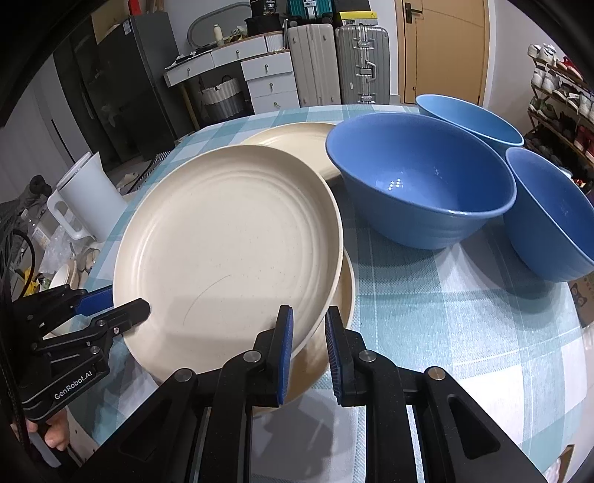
**Is pixel column 339, row 84 more in the foreground than pixel column 229, row 118?
A) Yes
B) No**
A

**Any idea how far pixel column 446, row 336 is from pixel column 413, row 77?
A) 256 cm
B) 128 cm**
A

**Is pixel column 446, row 336 nearer to the camera than pixel column 354, row 125, or the other way round?
A) pixel column 354, row 125
B) pixel column 446, row 336**
B

